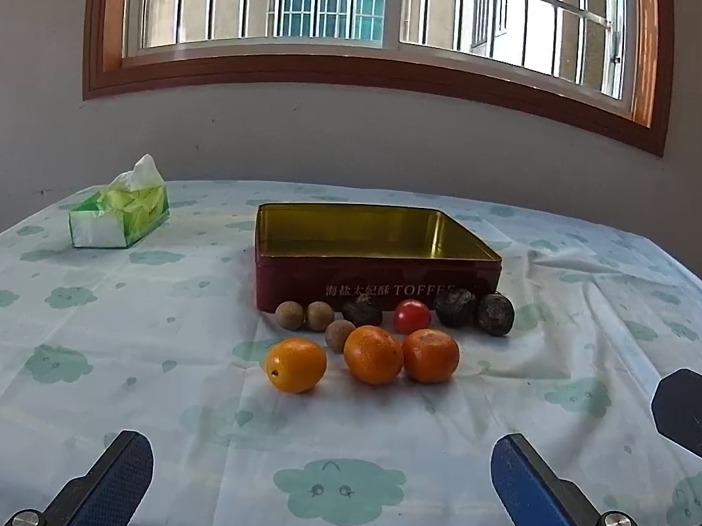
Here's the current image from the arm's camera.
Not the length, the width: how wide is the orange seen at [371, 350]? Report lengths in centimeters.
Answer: 4.2
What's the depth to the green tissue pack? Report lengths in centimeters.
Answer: 47.2
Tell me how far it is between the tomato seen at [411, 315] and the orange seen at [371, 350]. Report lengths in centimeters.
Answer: 7.5
